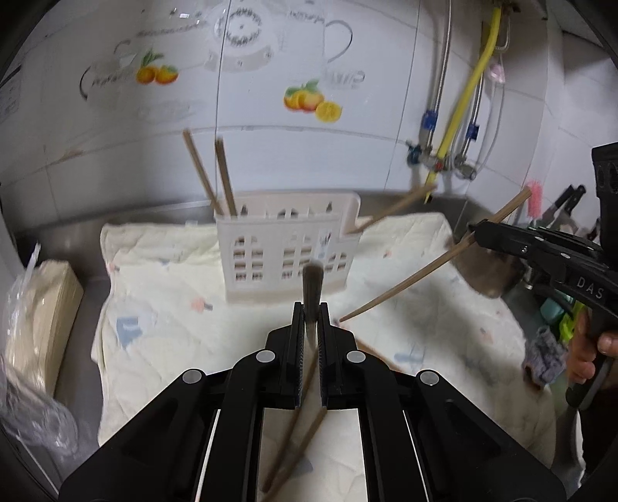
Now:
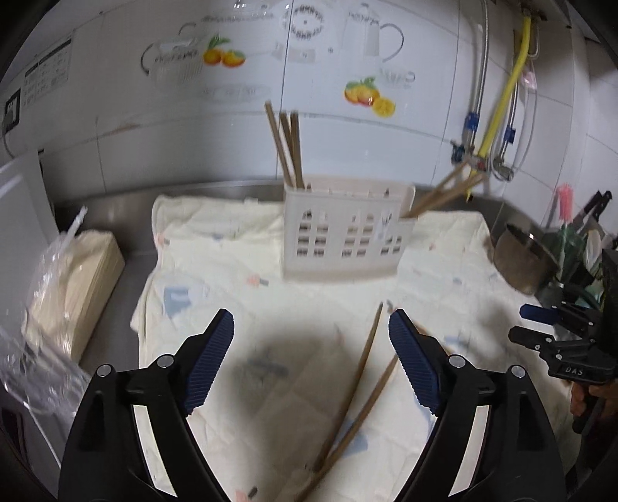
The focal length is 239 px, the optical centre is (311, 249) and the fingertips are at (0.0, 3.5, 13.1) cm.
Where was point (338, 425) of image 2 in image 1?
[283, 448]
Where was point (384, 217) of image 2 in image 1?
[323, 237]
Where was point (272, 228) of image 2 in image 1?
[214, 249]
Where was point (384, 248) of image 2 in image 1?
[327, 265]
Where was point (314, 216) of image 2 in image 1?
[247, 242]
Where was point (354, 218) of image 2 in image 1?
[290, 240]
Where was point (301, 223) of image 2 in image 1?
[234, 249]
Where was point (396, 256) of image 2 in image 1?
[342, 272]
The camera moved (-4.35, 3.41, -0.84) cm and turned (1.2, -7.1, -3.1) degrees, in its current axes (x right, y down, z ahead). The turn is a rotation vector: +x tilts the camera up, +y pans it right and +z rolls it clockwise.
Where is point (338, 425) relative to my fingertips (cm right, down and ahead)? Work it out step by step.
Same point in image 1: (283, 448)
Lens distortion: too large to triangulate
Estimated depth ≈ 18.4 cm
Right of the camera ≈ 2.6 cm
Down from the camera ≈ 17.0 cm
Offset = (right, down, depth) - fingertips = (2.6, 17.0, 18.4) - (0.0, 3.5, 13.1) = (2.6, 13.5, 5.3) cm
Between the fingers? no
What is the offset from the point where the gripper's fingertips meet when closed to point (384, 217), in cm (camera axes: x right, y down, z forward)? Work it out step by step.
Same point in image 1: (323, 237)
Lens distortion: too large to triangulate
Estimated depth ≈ 30.0 cm
Right of the camera ≈ 9.6 cm
Down from the camera ≈ -4.2 cm
Offset = (right, down, depth) - fingertips = (9.6, -4.2, 30.0) - (0.0, 3.5, 13.1) = (9.6, -7.7, 16.9) cm
Between the fingers? no
